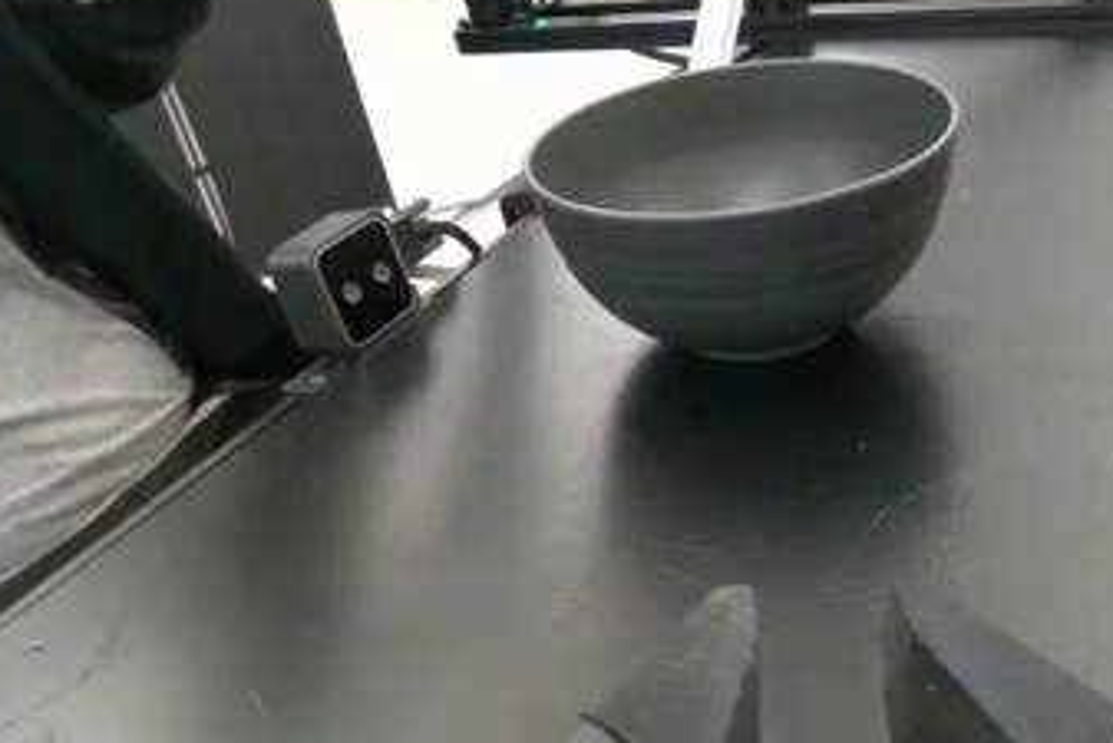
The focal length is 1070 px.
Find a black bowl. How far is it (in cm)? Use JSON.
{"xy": [794, 170], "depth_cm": 42.5}
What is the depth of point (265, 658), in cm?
29.5
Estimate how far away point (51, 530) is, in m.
0.485
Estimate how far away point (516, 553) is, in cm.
31.8
